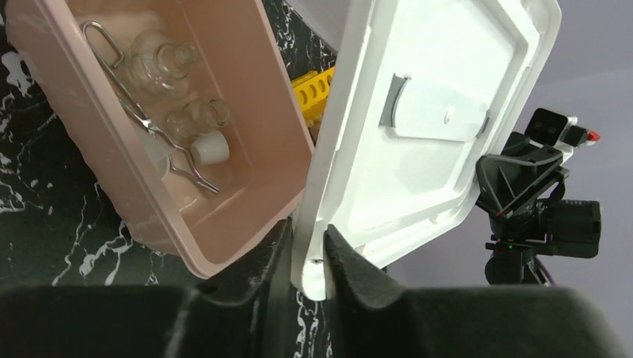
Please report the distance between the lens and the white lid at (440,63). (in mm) 199
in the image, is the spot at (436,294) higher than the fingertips No
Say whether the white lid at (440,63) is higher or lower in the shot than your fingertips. Higher
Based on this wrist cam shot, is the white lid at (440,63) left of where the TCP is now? No
